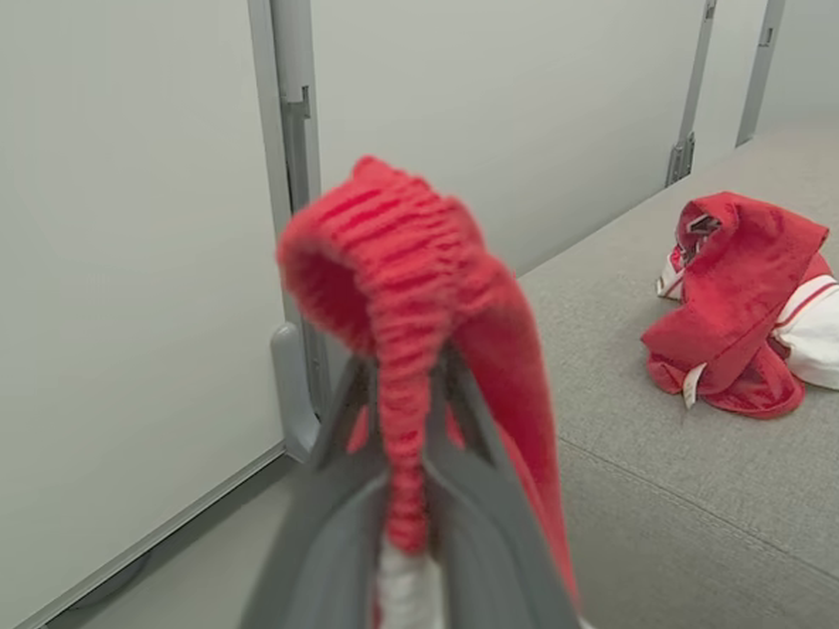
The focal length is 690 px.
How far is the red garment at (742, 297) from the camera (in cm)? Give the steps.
True size ≈ 13.8 cm
Endpoints: (711, 402), (770, 206)
Size in pixels = √((770 - 711)² + (402 - 206)²) = 205 px
Depth = focal length × true size / size in pixels = 690 × 13.8 / 205 = 46.4 cm
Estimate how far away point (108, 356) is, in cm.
64.0
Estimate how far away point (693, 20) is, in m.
1.386
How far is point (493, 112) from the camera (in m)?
0.986
